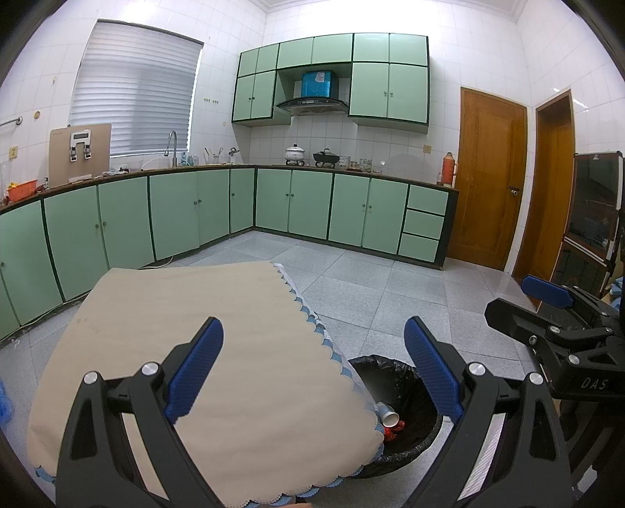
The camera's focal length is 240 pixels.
Query: The surface at x=354, y=108 is further than the surface at x=138, y=174 by how much?
Result: 2.4 feet
Query: Is the surface at x=212, y=181 further away from the camera than the surface at x=460, y=257?
Result: no
Query: Along the viewing direction, how far away is the surface at x=342, y=142?
Result: 8.5 feet
